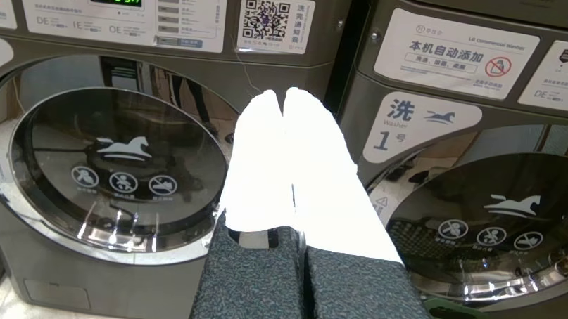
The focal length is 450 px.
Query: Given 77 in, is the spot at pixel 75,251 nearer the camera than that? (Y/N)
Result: Y.
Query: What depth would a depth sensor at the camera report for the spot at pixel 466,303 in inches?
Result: 41.1 in.
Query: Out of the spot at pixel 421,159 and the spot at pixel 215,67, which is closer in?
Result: The spot at pixel 215,67.
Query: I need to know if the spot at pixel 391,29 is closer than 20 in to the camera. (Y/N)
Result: N.
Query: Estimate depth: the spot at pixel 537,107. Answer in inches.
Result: 27.3 in.
